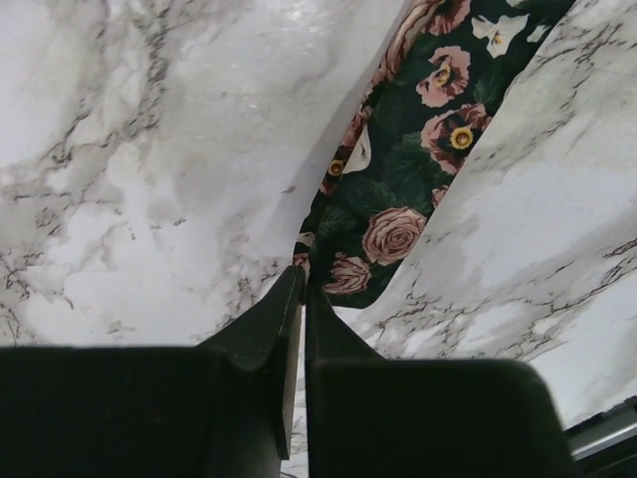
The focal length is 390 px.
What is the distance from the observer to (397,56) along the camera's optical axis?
0.410 ft

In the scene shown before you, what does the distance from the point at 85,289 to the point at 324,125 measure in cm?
15.5

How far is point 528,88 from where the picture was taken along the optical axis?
13.6 cm

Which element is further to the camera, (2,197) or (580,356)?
(580,356)

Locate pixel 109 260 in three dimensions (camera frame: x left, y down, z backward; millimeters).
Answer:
(105, 8, -193)

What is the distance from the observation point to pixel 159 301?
0.679 feet

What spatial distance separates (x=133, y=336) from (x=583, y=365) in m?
0.257

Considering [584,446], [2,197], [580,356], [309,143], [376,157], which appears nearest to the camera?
[376,157]

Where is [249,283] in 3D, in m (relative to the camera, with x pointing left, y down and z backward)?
(0.036, 0.020, -0.196)

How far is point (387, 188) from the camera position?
0.132 metres

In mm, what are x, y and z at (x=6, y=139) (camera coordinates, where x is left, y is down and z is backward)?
(130, -43, -159)

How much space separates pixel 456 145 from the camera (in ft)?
0.417

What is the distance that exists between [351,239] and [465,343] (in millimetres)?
113

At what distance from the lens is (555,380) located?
0.741 ft

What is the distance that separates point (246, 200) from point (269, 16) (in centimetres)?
7.1

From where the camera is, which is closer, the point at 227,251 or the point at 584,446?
the point at 227,251

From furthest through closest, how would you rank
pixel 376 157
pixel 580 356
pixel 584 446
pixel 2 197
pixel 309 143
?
1. pixel 584 446
2. pixel 580 356
3. pixel 2 197
4. pixel 309 143
5. pixel 376 157

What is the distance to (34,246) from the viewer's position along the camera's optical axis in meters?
0.191

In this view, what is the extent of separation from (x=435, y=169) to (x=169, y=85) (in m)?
0.101

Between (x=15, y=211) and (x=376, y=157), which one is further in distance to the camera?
(x=15, y=211)

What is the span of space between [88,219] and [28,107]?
5.1 centimetres

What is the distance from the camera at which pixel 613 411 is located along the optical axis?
25.1 centimetres

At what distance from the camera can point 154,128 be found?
0.153 meters
